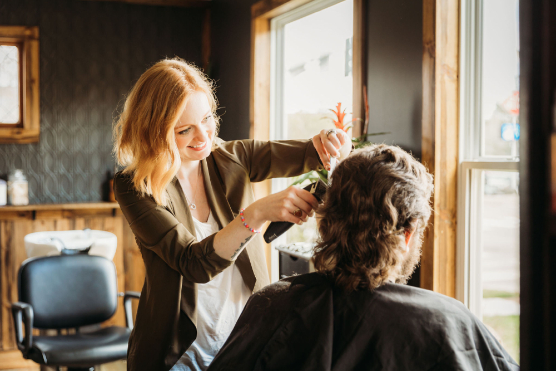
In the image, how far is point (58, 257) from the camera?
2.90 meters

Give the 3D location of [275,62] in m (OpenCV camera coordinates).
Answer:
(-0.02, -0.91, 3.48)

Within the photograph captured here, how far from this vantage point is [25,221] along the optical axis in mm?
3641

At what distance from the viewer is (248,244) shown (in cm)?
152

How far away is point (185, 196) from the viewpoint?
1.57 metres

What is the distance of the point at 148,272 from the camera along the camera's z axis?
1488 mm

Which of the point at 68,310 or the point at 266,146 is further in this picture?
the point at 68,310

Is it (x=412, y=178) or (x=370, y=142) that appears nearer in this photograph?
(x=412, y=178)

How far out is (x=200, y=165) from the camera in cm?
163

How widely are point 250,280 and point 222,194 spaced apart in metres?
0.30

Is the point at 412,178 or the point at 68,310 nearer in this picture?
the point at 412,178

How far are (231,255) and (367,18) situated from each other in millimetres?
1524

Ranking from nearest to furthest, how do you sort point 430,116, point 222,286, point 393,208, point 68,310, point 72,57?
point 393,208 < point 222,286 < point 430,116 < point 68,310 < point 72,57

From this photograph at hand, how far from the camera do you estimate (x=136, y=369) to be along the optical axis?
1.46 m

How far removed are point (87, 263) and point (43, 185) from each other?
1.37m

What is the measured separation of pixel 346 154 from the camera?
1.54m

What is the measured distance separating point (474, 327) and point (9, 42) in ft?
13.6

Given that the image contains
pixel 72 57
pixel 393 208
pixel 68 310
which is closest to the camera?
pixel 393 208

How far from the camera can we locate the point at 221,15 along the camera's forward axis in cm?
395

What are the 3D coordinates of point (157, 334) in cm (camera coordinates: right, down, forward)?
(-37, 45, 143)

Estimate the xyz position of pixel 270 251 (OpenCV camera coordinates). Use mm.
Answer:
(-56, 494, 3521)

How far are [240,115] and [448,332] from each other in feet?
9.40

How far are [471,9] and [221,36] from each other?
8.16 feet
